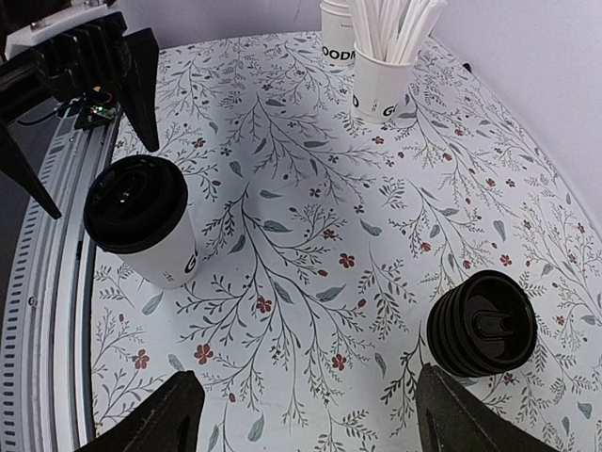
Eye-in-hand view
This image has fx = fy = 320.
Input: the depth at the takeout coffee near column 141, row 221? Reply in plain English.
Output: 203 millimetres, roughly.
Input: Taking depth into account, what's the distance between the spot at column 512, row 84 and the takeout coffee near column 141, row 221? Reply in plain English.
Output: They're about 683 millimetres apart.
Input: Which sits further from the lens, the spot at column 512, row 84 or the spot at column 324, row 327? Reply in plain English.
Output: It's the spot at column 512, row 84.
